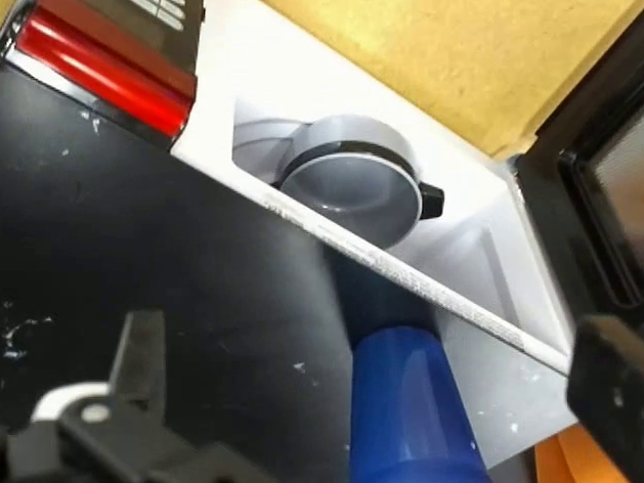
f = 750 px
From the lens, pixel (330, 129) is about 65.5 cm away.
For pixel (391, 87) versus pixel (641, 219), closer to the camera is pixel (641, 219).
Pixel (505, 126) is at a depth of 74.8 cm.
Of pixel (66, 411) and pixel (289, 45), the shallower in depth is pixel (66, 411).
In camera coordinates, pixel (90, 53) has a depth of 36.8 cm.
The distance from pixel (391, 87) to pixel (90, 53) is 39.1 cm.
